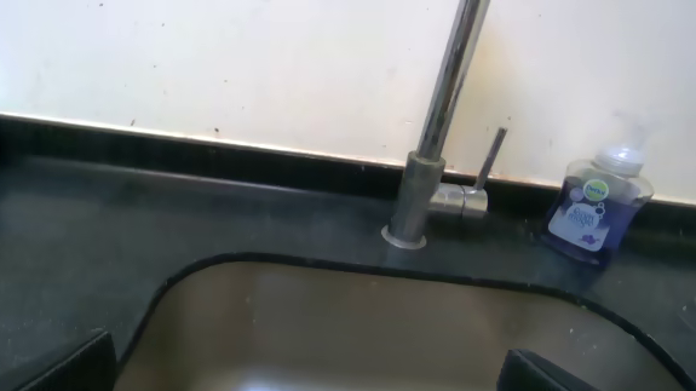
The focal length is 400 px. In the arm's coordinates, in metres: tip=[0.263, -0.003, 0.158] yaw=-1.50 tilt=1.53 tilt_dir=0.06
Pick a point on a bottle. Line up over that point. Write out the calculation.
Bottle: pixel (599, 207)
Going straight down, the gripper lands: below the image
Error right in the image ≈ 0.303 m
Error up in the image ≈ 0.292 m
Image right, in the arm's axes = (cos(yaw), sin(yaw)) = (cos(-1.50), sin(-1.50)) = (0.071, -0.997)
Image up, in the arm's axes = (-sin(yaw), cos(yaw)) = (0.997, 0.071)
Move = error right × image right + error up × image up = 0.303 × (0.071, -0.997) + 0.292 × (0.997, 0.071) = (0.313, -0.281) m
New position = tip + move = (0.263, -0.003) + (0.313, -0.281) = (0.576, -0.284) m
Distance to move = √(0.313² + (-0.281)²) = 0.421 m
Lined up to begin with (within 0.02 m)? 0.421 ≥ 0.02, so no
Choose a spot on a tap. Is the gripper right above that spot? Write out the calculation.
Tap: pixel (442, 121)
Going straight down, the gripper lands: below the image
Error right in the image ≈ 0.116 m
Error up in the image ≈ 0.281 m
Image right, in the arm's axes = (cos(yaw), sin(yaw)) = (cos(-1.50), sin(-1.50)) = (0.071, -0.997)
Image up, in the arm's axes = (-sin(yaw), cos(yaw)) = (0.997, 0.071)
Move = error right × image right + error up × image up = 0.116 × (0.071, -0.997) + 0.281 × (0.997, 0.071) = (0.288, -0.096) m
New position = tip + move = (0.263, -0.003) + (0.288, -0.096) = (0.551, -0.099) m
Distance to move = √(0.288² + (-0.096)²) = 0.304 m
Lined up (within 0.02 m)? 0.304 ≥ 0.02, so no
